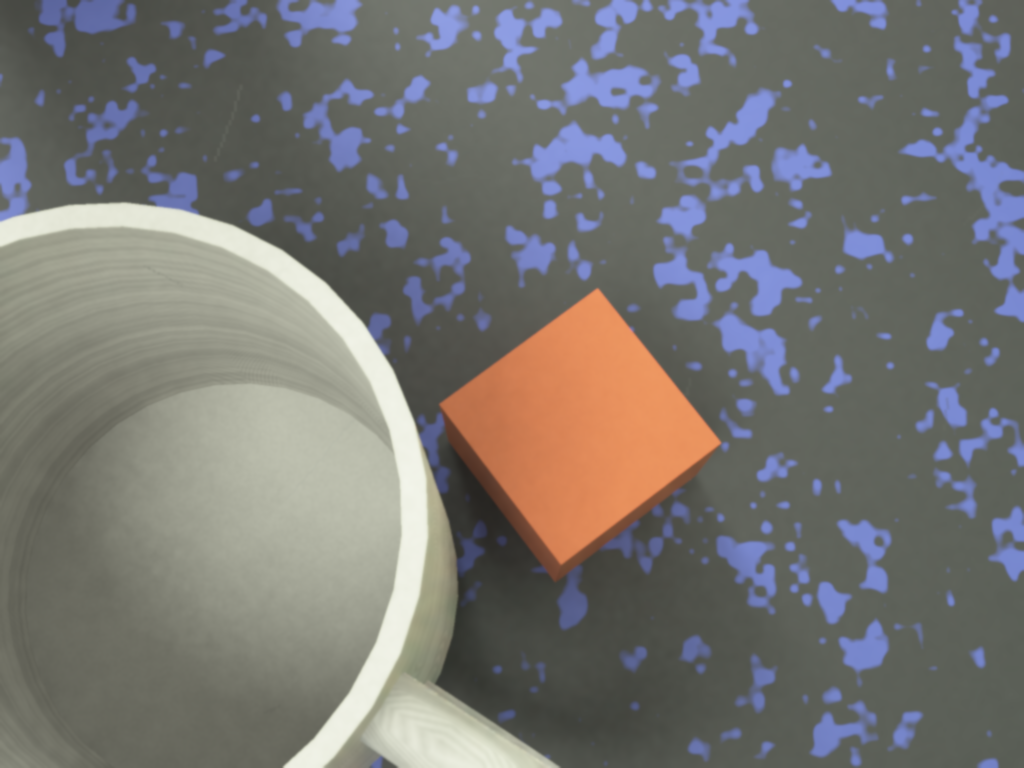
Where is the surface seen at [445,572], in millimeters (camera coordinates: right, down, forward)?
(-10, 28, 212)

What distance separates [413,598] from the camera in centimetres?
16.7

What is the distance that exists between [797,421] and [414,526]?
0.116 meters

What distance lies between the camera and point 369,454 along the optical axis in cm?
25.9

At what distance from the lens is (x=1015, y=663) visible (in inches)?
10.03

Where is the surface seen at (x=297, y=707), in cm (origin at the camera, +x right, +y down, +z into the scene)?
(-3.7, 5.6, 24.9)

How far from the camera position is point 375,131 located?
0.277 m

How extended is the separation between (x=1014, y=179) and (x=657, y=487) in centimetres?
10.2

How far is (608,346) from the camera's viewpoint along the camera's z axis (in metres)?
0.234

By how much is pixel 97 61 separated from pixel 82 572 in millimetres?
100

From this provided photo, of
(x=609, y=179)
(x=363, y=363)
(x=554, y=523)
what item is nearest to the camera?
(x=363, y=363)

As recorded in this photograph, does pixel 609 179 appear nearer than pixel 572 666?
No

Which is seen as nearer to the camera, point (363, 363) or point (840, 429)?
point (363, 363)

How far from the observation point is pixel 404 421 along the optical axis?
171 millimetres

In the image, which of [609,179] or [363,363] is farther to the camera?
[609,179]

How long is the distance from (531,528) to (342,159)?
8.8 cm

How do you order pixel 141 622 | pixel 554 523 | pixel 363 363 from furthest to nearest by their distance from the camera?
pixel 141 622, pixel 554 523, pixel 363 363

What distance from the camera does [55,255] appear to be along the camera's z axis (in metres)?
0.184

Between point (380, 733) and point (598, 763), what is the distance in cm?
8.5

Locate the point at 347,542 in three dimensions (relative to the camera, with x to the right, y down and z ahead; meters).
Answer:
(-0.029, 0.028, 0.256)

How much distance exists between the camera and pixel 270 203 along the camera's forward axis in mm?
274

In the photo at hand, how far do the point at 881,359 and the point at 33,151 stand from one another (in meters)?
0.166

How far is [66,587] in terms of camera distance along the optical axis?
0.254 m
